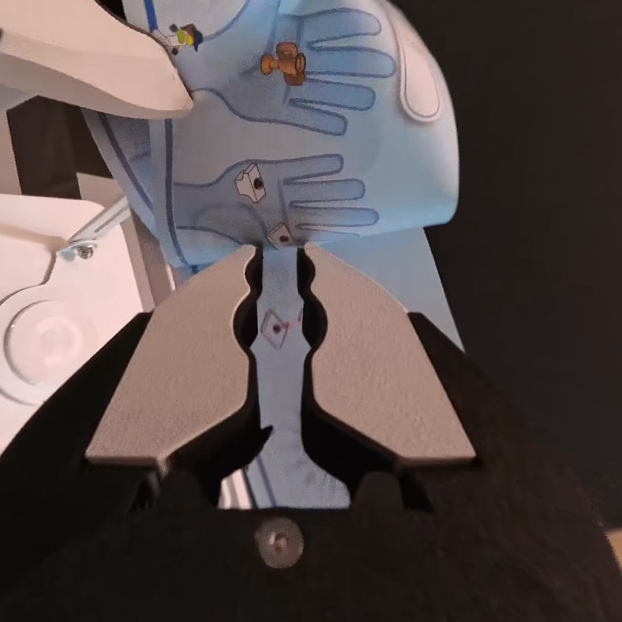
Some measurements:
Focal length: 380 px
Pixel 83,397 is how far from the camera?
Approx. 0.072m
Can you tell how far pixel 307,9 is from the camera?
Approx. 0.101m
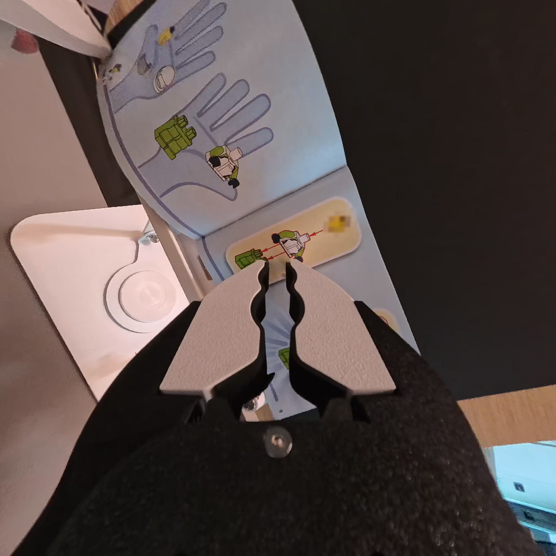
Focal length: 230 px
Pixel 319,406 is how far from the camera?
Approx. 0.073m
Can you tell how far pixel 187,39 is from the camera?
Approx. 0.109m
